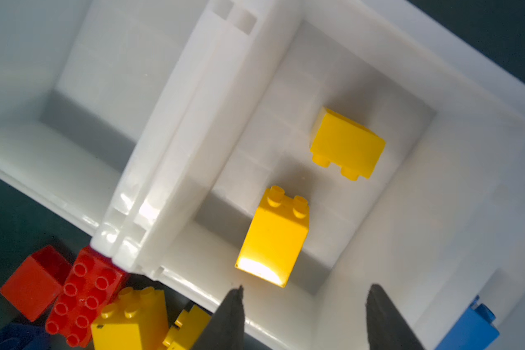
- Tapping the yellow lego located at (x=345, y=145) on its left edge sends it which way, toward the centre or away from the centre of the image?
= away from the centre
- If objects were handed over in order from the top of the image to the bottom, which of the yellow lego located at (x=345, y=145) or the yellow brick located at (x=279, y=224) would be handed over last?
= the yellow brick
